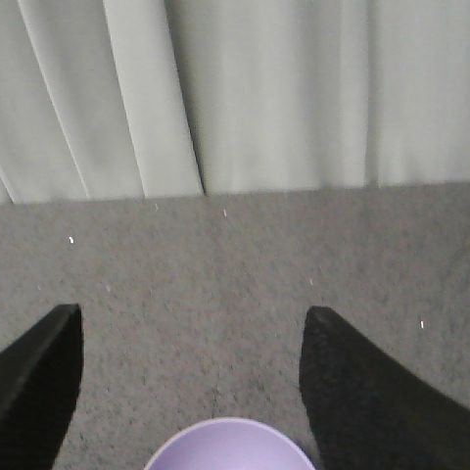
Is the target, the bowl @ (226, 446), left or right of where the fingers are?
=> right
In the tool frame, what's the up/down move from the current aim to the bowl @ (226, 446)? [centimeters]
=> down: 23.0 centimeters
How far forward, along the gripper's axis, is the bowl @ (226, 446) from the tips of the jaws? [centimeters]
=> around 18.8 centimeters
